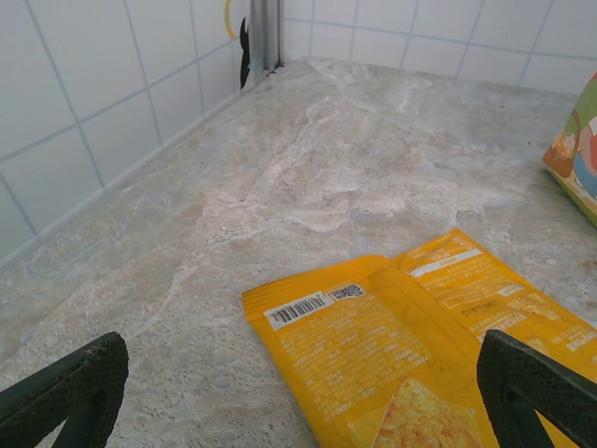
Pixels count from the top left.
Say how much deeper the point at x=230, y=139 sits than the point at x=89, y=244. (Unit: cm)
Answer: 10.2 cm
what is distance between the yellow packet seen at x=411, y=345 and the point at x=472, y=362
(Unit: cm)
Answer: 2.2 cm
Is the point at x=45, y=328 nearer to the camera than the yellow packet seen at x=411, y=345, or the other way round?
Answer: the yellow packet seen at x=411, y=345
I need to know: is the point at x=472, y=362 nearer the camera than the point at x=230, y=98 is?
Answer: yep
Tell me which of the point at x=559, y=181 and the point at x=230, y=255 sits nearer to the lens.
Answer: the point at x=230, y=255
